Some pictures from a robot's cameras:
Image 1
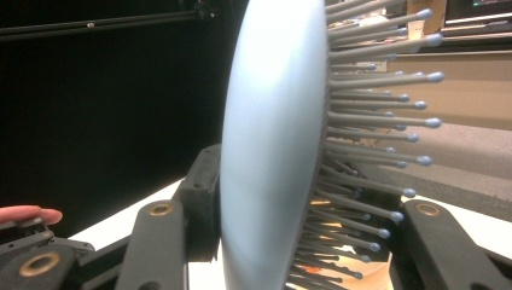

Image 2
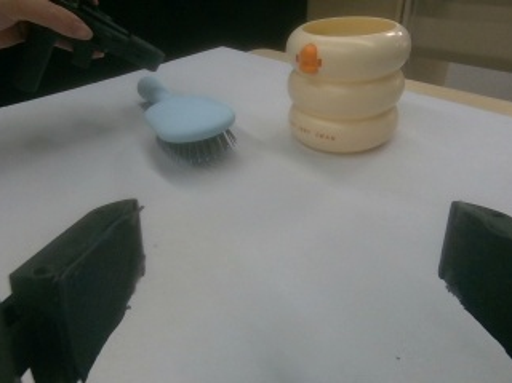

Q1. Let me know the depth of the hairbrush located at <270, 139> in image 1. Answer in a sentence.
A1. The camera is separated from the hairbrush located at <270, 139> in image 1 by 5.6 centimetres.

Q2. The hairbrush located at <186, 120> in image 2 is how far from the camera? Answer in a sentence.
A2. The distance between the camera and the hairbrush located at <186, 120> in image 2 comes out to 30.7 centimetres.

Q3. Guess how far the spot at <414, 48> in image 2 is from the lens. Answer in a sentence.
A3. The spot at <414, 48> in image 2 appears at a camera distance of 168.4 centimetres.

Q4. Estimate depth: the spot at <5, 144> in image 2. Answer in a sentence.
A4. The spot at <5, 144> in image 2 appears at a camera distance of 39.0 centimetres.

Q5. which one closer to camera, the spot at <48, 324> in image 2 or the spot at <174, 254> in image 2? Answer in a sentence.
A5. Comparing the spot at <48, 324> in image 2 with the spot at <174, 254> in image 2, the nearer to the camera is the spot at <48, 324> in image 2.

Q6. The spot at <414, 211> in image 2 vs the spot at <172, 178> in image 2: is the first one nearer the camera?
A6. Yes.

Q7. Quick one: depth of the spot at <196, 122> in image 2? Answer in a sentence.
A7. The estimated depth of the spot at <196, 122> in image 2 from the camera is 30.2 centimetres.

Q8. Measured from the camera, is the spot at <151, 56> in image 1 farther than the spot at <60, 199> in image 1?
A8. Yes.

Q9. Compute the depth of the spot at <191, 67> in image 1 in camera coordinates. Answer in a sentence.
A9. The z-distance from the camera to the spot at <191, 67> in image 1 is 136.6 centimetres.

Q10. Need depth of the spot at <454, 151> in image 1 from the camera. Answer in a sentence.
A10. The camera is separated from the spot at <454, 151> in image 1 by 167.9 centimetres.

